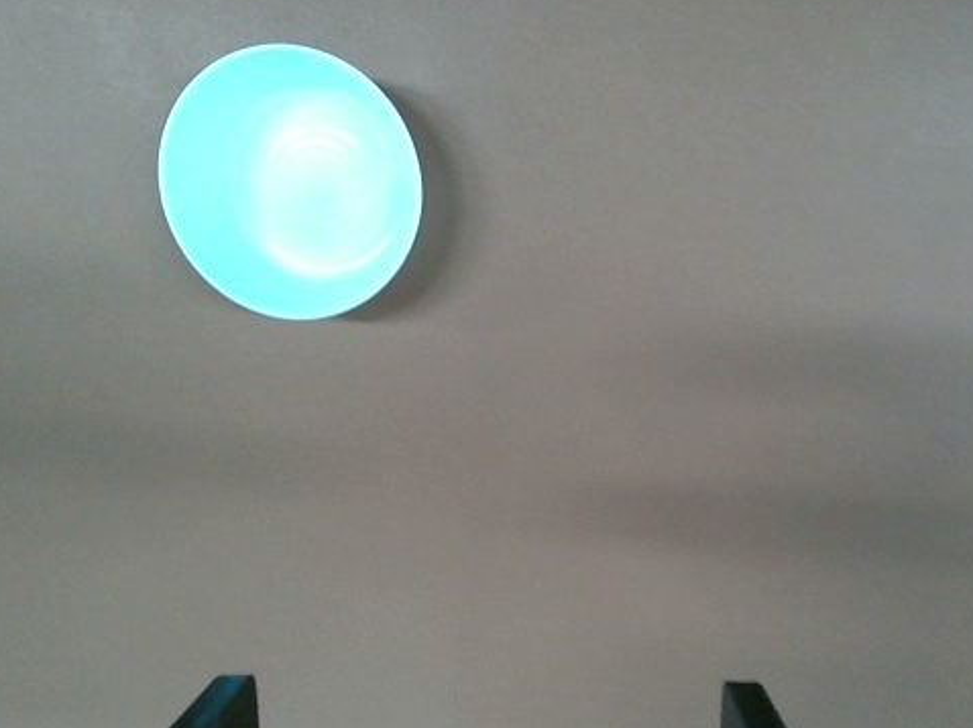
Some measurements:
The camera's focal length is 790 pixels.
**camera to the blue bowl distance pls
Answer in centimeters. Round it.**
The depth is 38 centimetres.

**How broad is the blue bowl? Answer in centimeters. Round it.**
Close to 12 centimetres.

